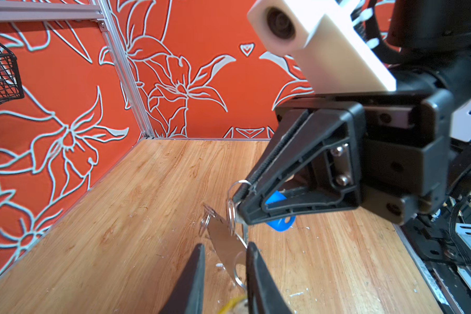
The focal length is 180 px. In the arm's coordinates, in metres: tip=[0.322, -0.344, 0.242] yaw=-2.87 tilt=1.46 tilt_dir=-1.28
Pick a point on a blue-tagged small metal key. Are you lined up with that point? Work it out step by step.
Blue-tagged small metal key: at (281, 225)
Going straight down, the gripper lands: below the image
Error right in the image: about 0.039 m
Error up in the image: about 0.029 m
Image right, in the arm's axes = (cos(yaw), sin(yaw)) = (cos(-2.87), sin(-2.87)) = (-0.963, -0.268)
Image up, in the arm's axes = (-sin(yaw), cos(yaw)) = (0.268, -0.963)
Move = error right * image right + error up * image up = 0.039 * (-0.963, -0.268) + 0.029 * (0.268, -0.963) = (-0.030, -0.038) m
Goal = tip + move = (0.322, -0.344) + (-0.030, -0.038) = (0.292, -0.382) m
Distance to move = sqrt((-0.030)^2 + (-0.038)^2) = 0.048 m
Lined up (within 0.02 m)? 0.048 >= 0.02, so no
